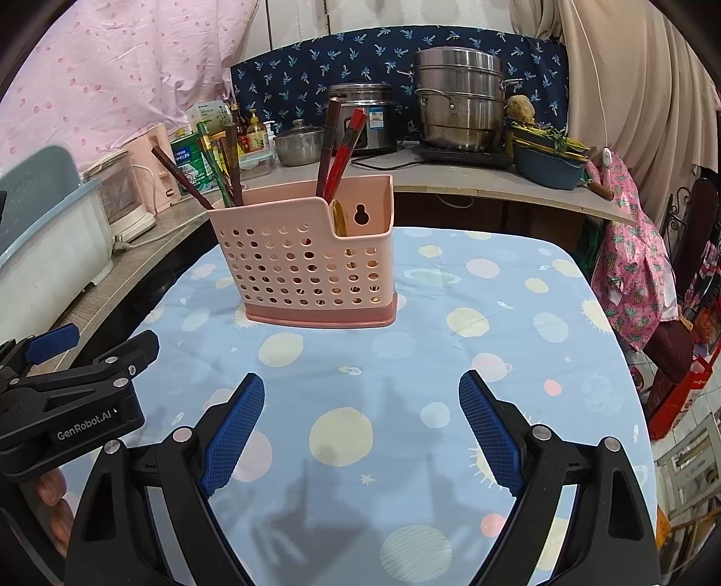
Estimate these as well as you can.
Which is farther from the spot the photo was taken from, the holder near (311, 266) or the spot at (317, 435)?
the holder near (311, 266)
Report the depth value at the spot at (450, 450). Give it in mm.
187 mm
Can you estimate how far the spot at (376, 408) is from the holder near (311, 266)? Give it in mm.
144 mm
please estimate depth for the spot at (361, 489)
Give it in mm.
172 mm
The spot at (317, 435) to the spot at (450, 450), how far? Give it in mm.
107 mm
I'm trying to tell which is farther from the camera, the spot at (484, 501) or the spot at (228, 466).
the spot at (484, 501)
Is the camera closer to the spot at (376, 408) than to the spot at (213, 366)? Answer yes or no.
yes
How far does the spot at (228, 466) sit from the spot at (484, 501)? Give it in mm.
179 mm
